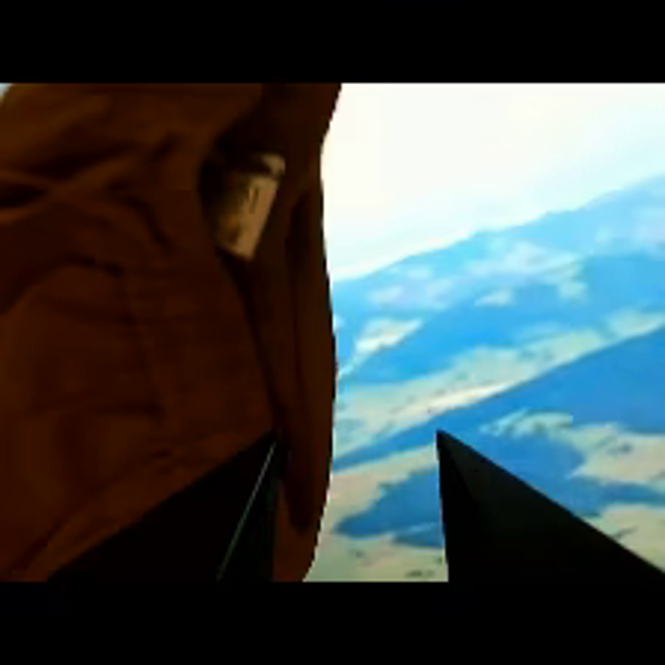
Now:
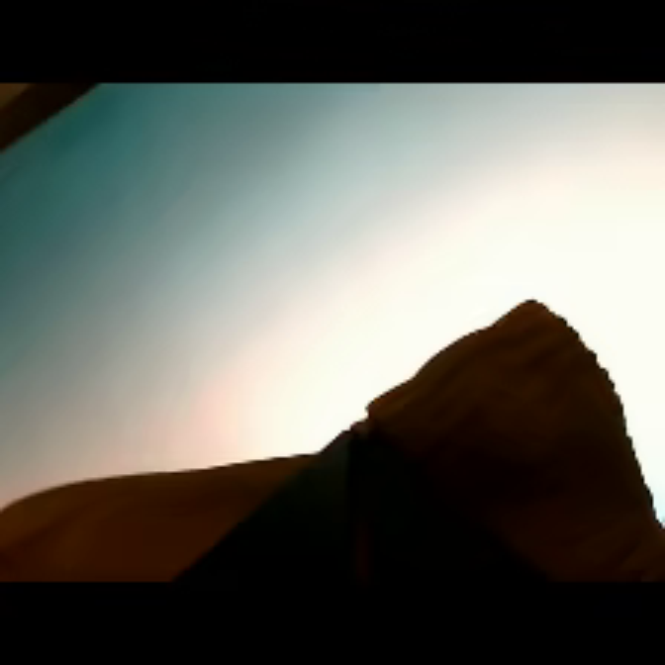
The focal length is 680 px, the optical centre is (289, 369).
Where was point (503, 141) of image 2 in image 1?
out of view
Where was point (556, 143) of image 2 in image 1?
out of view
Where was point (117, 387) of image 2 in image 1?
out of view
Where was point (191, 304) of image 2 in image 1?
out of view
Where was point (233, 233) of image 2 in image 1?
out of view
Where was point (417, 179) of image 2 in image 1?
out of view
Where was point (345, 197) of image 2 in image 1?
out of view
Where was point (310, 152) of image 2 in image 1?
out of view
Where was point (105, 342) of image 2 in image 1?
out of view
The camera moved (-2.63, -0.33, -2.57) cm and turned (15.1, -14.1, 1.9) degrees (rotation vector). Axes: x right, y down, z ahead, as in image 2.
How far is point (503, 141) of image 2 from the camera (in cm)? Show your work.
Same point in image 1: out of view, so can't triangulate
Depth by eye ≈ 43.8 cm
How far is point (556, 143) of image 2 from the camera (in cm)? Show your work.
Same point in image 1: out of view, so can't triangulate
Depth by eye ≈ 42.4 cm
